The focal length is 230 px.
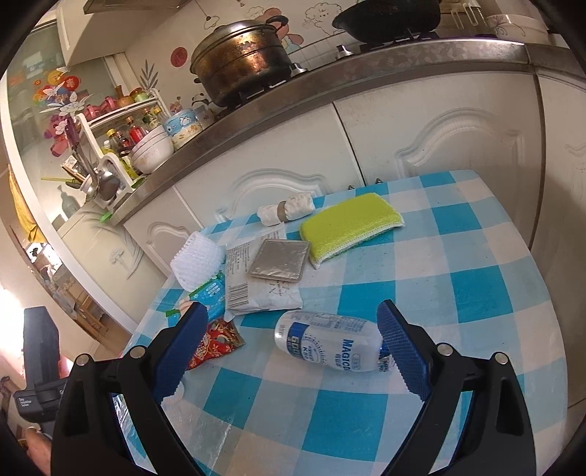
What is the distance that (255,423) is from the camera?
14.6cm

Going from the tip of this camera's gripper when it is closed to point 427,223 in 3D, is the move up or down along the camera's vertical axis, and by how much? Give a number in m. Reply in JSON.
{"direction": "up", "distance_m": 0.060}

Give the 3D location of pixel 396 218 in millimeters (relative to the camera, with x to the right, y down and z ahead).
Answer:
(124, -29, 254)

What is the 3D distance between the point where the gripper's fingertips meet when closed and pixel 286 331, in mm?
52

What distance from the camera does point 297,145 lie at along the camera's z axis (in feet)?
1.207

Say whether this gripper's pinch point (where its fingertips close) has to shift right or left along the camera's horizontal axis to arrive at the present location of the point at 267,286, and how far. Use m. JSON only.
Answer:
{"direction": "left", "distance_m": 0.032}

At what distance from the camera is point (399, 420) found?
0.354 ft

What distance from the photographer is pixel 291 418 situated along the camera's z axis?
14.1cm

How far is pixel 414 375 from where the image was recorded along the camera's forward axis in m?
0.064

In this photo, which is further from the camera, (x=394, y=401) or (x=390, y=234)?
(x=390, y=234)

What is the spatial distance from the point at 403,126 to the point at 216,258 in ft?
1.224

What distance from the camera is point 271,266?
0.846 ft

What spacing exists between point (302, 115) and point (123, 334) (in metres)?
2.430

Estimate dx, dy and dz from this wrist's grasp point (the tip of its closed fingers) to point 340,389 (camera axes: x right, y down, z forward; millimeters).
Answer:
(35, 80, 19)

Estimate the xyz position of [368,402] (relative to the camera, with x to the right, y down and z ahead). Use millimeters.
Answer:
(55, 119, 130)

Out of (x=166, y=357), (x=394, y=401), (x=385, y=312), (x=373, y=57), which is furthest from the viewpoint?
(x=373, y=57)

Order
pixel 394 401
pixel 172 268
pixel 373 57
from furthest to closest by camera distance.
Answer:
pixel 172 268 → pixel 373 57 → pixel 394 401

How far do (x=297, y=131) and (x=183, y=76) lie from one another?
867mm

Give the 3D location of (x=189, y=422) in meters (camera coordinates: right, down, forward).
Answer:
(-0.111, 0.188, 0.160)

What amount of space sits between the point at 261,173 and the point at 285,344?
338mm

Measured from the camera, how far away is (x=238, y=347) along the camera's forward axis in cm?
21.9

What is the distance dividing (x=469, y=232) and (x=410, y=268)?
0.291 ft

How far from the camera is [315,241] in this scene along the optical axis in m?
0.280

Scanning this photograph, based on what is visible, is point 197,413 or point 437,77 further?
point 437,77

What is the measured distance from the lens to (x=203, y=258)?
1.102ft

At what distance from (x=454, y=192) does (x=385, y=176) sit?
135 millimetres

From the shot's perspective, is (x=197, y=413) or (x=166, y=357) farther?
(x=197, y=413)
